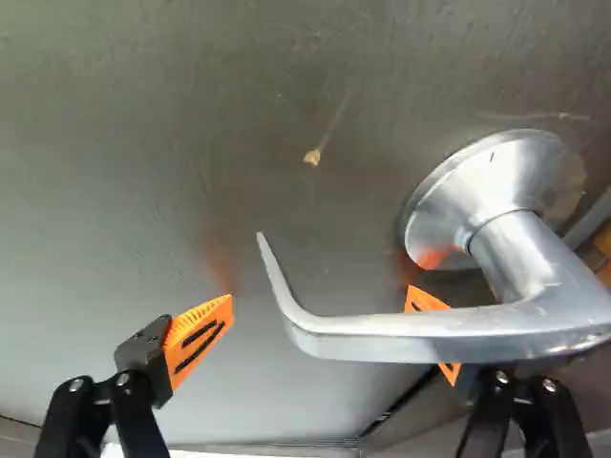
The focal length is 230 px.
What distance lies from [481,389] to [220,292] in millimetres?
161

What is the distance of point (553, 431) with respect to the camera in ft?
0.257

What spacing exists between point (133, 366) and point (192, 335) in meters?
0.033

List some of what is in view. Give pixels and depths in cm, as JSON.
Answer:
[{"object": "lever handle", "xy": [430, 333], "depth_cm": 7.8}]

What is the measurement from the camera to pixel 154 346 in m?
0.109

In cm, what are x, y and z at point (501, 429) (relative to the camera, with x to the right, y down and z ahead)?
(7.0, 7.1, 8.2)

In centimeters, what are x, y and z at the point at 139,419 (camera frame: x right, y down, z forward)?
(-6.6, 6.9, 8.4)

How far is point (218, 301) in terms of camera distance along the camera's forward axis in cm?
15.6

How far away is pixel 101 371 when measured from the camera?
0.254 meters

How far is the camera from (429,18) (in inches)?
2.99

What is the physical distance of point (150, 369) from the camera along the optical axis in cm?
10.4

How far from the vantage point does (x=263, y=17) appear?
7.3 cm

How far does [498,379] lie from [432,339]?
0.057m

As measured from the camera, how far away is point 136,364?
102mm

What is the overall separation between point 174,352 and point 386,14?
6.73 inches
